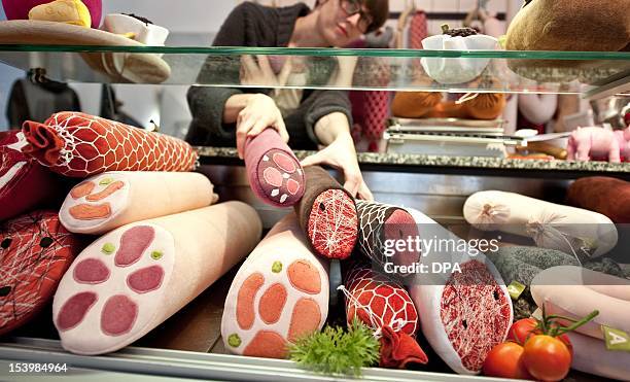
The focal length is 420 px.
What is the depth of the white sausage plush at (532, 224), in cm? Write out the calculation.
Endpoints: (464, 204), (617, 242)
Real size ~ 30.7 cm
Apparent size = sqrt((617 - 464)**2 + (242 - 204)**2) = 158 px
Depth = focal length * real size / apparent size = 420 * 30.7 / 158 = 81.6 cm
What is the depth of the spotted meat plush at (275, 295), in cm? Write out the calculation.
Endpoints: (285, 216), (285, 358)
Real size ~ 20.4 cm
Apparent size = 358 - 216 = 142 px
Depth = focal length * real size / apparent size = 420 * 20.4 / 142 = 60.3 cm
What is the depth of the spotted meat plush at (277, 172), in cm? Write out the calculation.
Endpoints: (272, 129), (272, 205)
Real size ~ 12.7 cm
Apparent size = 205 - 129 = 76 px
Depth = focal length * real size / apparent size = 420 * 12.7 / 76 = 70.2 cm
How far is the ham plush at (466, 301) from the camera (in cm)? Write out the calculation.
Endpoints: (414, 208), (467, 374)
Real size ~ 24.9 cm
Apparent size = sqrt((467 - 414)**2 + (374 - 208)**2) = 174 px
Depth = focal length * real size / apparent size = 420 * 24.9 / 174 = 60.1 cm
